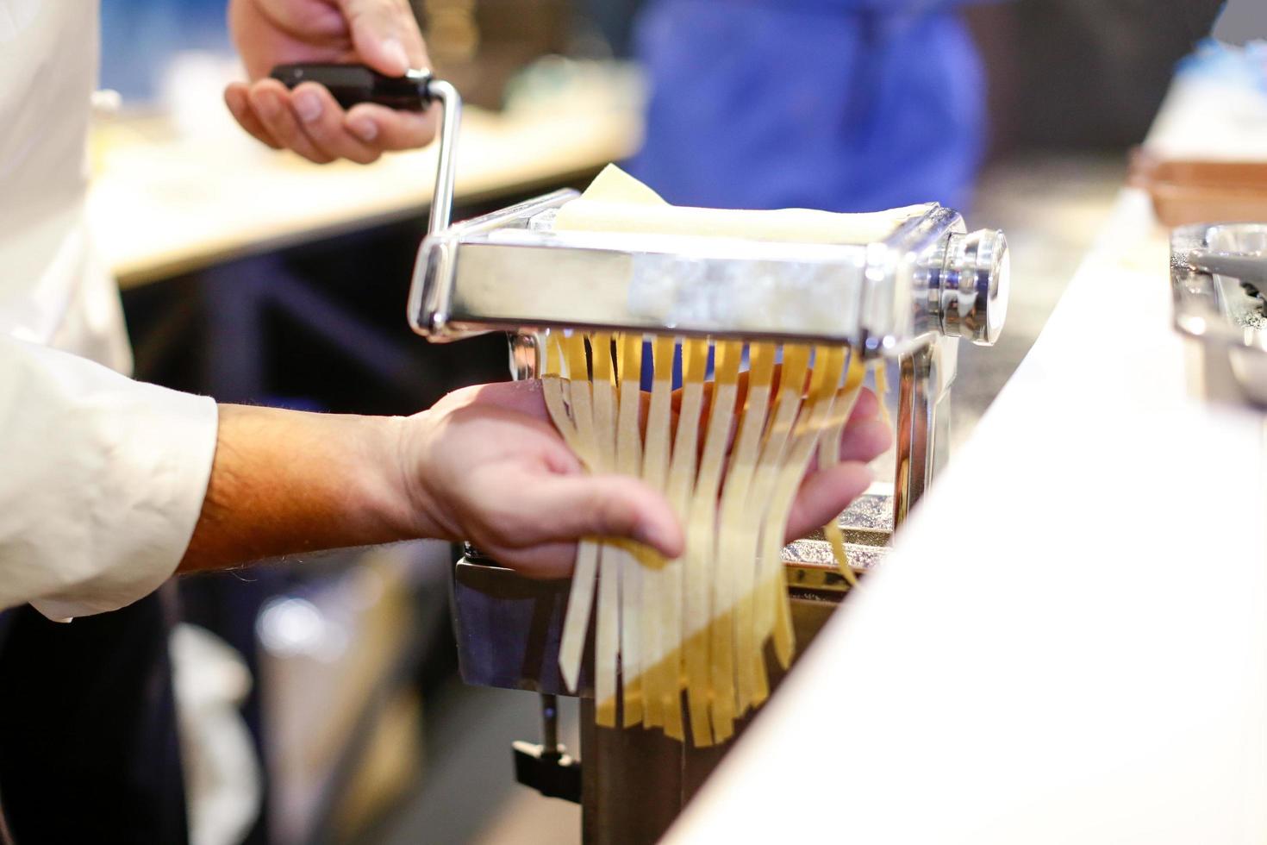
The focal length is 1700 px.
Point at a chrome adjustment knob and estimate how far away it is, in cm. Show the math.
Pixel: (972, 286)
Opposite edges: (967, 339), (978, 229)
Span in the image = √((978 − 967)² + (339 − 229)²) = 111 px
Real span ≈ 4.5 cm
Depth = focal length × real span ÷ span in the image = 1700 × 4.5 ÷ 111 = 68.9 cm
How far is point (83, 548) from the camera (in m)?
0.77
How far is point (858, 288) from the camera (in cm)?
64.3
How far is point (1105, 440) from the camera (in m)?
0.77
